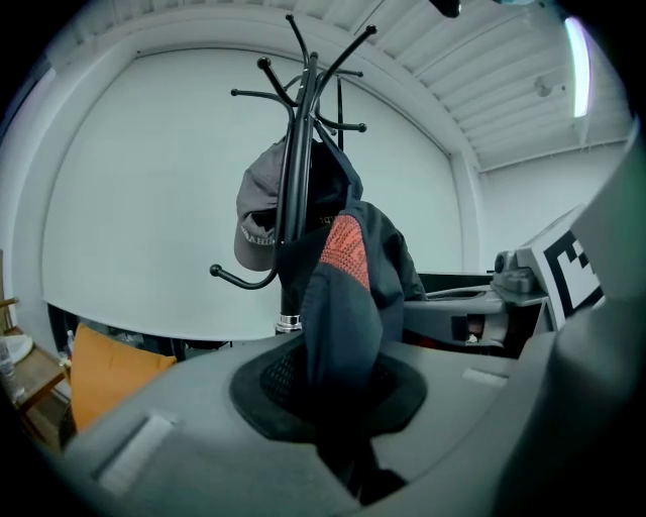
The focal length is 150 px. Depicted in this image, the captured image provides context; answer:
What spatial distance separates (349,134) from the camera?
773 mm

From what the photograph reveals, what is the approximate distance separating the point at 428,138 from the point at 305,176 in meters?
2.062

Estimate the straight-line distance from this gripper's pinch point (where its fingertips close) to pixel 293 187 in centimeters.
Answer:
20.1

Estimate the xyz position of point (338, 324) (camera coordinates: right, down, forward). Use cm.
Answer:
(0.8, 3.5, 7.3)

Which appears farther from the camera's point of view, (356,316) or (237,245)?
(237,245)

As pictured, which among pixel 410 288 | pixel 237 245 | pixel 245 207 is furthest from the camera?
pixel 237 245

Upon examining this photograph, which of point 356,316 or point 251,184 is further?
point 251,184

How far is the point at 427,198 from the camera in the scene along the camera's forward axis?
1103 millimetres

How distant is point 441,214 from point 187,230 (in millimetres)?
1821

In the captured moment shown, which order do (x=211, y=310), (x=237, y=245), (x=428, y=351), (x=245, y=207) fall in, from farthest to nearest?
(x=211, y=310) → (x=237, y=245) → (x=245, y=207) → (x=428, y=351)

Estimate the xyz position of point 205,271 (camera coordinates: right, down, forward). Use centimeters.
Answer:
(-42.7, 5.3, 47.0)

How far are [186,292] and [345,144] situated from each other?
1041 millimetres

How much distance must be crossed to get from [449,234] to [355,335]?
1.764 metres

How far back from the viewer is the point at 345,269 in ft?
0.264

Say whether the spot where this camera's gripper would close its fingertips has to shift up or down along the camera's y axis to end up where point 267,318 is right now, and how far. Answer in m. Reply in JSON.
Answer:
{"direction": "down", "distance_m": 0.191}

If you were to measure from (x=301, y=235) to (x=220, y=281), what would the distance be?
45.6cm

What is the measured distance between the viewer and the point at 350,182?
221mm

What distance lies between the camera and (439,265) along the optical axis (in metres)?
1.142

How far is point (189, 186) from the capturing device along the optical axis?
1.451 feet

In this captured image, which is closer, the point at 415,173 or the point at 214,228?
the point at 214,228

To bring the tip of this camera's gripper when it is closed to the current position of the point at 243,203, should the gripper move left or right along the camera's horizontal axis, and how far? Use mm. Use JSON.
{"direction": "left", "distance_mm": 139}

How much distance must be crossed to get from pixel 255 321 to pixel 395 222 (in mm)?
909

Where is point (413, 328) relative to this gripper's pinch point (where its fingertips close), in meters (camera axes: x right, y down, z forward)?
(0.072, 0.011, 0.007)

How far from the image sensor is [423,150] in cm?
118.0

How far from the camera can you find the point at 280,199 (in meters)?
0.228

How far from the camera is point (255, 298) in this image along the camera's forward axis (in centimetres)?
54.1

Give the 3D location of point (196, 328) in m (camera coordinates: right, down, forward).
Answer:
(-0.475, 0.270, 0.440)
